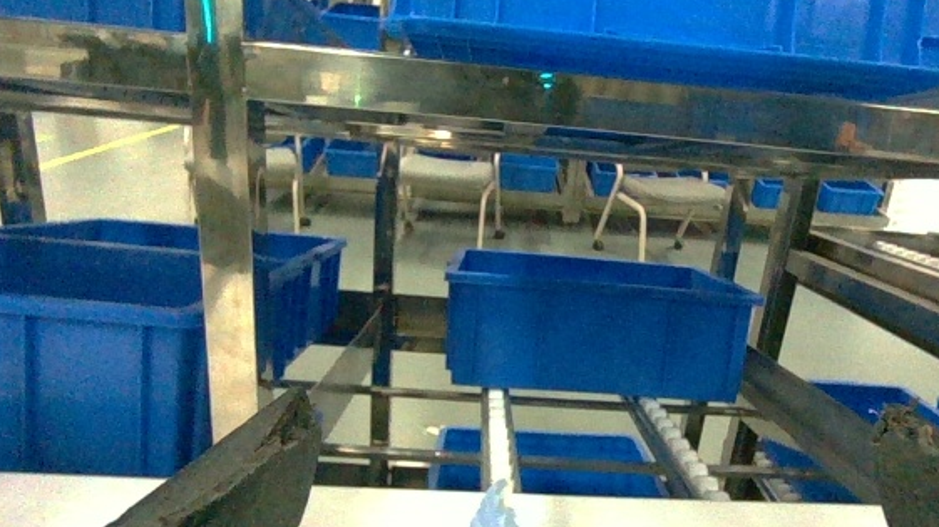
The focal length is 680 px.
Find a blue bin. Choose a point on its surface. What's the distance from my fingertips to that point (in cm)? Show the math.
Where the fingertips would meet: at (597, 414), depth ≈ 10.1 cm
Blue bin: at (553, 322), depth ≈ 99.2 cm
Ahead = object depth − fingertip depth = 99.2 − 10.1 = 89.1 cm
Right of the fingertips ≈ 1.4 cm
Down from the fingertips ≈ 6.6 cm
Total distance = √(ahead² + right² + down²) = √(89.1² + 1.4² + 6.6²) = 89.4 cm
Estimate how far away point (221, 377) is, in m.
0.517
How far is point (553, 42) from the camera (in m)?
0.448
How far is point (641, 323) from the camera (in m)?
1.003
